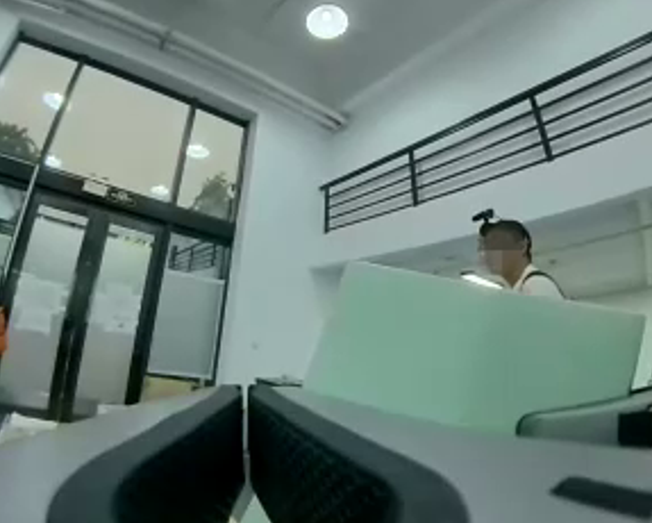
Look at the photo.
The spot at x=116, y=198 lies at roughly 125 inches from the camera.
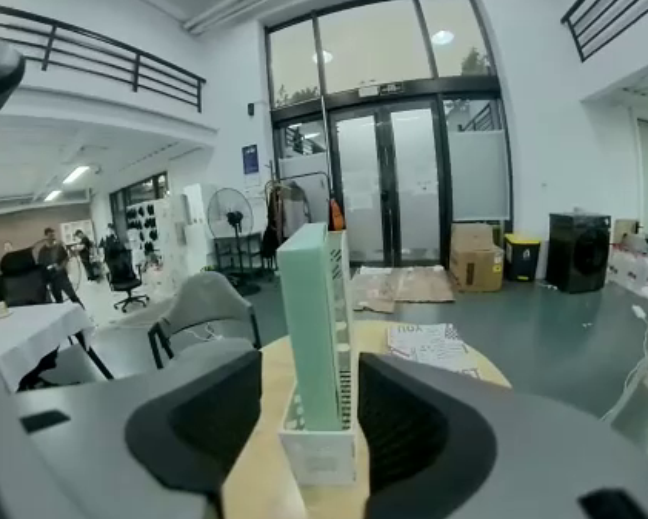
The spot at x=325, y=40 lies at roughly 106 inches from the camera.
